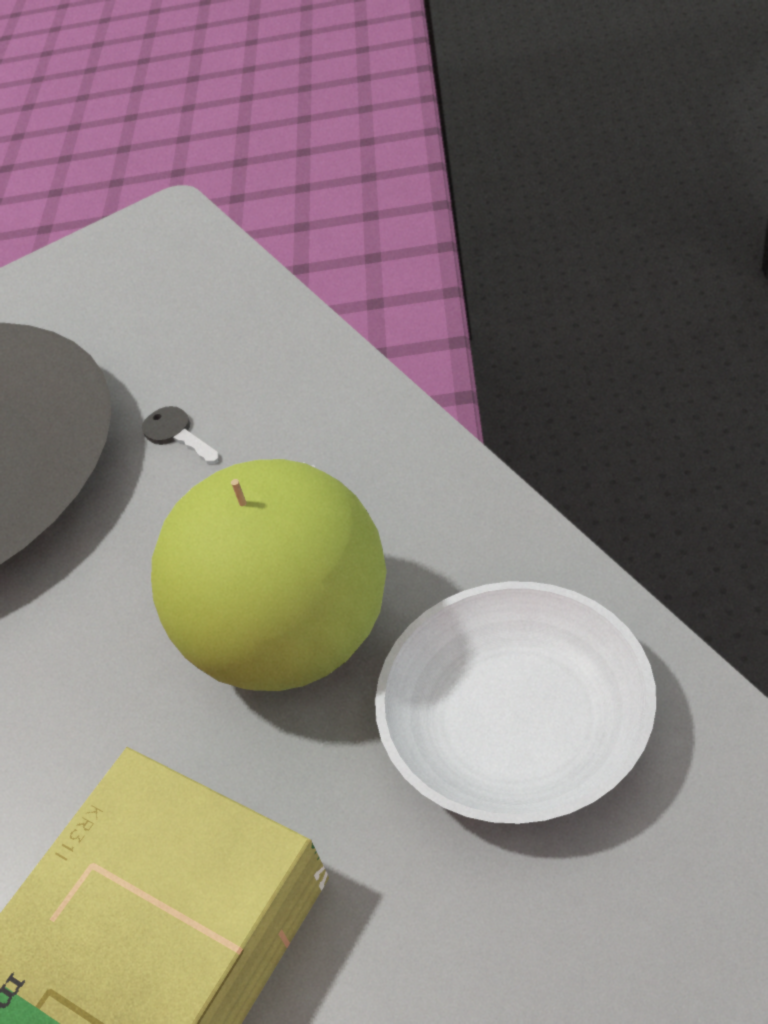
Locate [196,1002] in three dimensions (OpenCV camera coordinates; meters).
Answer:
(-0.050, 0.132, 0.299)

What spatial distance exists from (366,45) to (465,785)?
522mm

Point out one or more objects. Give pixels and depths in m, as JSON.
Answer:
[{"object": "key", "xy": [177, 431], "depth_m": 0.489}]

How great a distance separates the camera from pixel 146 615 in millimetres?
428

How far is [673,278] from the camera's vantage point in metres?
1.96

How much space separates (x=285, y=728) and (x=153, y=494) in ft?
0.44

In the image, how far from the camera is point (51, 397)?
19.98 inches

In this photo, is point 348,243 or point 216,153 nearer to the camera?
point 348,243

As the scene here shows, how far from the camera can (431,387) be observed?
0.49m

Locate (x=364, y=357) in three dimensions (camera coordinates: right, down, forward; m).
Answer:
(-0.009, -0.070, 0.507)

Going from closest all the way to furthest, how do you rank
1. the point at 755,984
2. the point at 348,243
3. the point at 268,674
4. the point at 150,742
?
the point at 755,984 < the point at 268,674 < the point at 150,742 < the point at 348,243

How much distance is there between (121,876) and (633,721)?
16.3cm

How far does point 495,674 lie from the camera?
0.38 metres

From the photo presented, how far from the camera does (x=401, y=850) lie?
349 mm

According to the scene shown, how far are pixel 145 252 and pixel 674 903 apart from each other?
42.3 centimetres

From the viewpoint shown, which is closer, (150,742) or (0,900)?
(0,900)

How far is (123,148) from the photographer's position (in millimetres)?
669

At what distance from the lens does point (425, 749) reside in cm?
36.3
